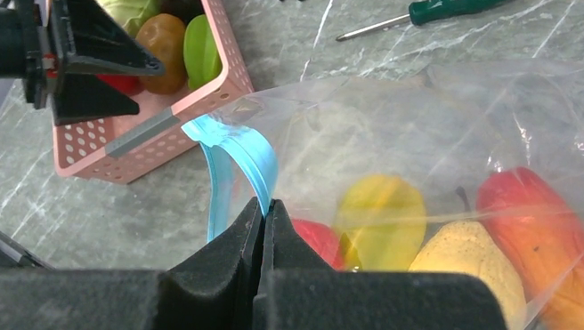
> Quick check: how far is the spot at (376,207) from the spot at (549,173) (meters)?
0.138 m
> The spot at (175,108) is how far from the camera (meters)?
0.342 m
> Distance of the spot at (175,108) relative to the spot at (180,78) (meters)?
0.109 m
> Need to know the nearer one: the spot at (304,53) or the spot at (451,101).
The spot at (451,101)
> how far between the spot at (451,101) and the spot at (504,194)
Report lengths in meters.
0.097 m
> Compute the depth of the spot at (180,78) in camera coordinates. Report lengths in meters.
0.437 m
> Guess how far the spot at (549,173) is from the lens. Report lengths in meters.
0.289 m
